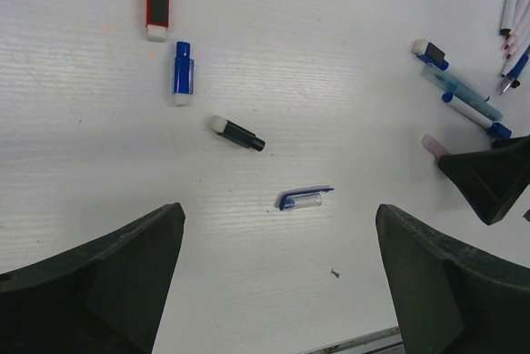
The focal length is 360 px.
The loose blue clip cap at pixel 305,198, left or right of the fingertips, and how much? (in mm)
right 16 mm
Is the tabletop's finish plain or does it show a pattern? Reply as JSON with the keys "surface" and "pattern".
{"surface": "tabletop", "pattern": "faint streaky grain"}
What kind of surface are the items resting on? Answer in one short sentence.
They are on a pale, whitish-grey tabletop.
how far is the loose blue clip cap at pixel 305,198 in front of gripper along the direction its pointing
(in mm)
85 mm
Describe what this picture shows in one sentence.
Several pens, caps and small eraser-like items lie scattered on a pale table, with two dark gripper fingers at the bottom and another black gripper-like tip at the right.
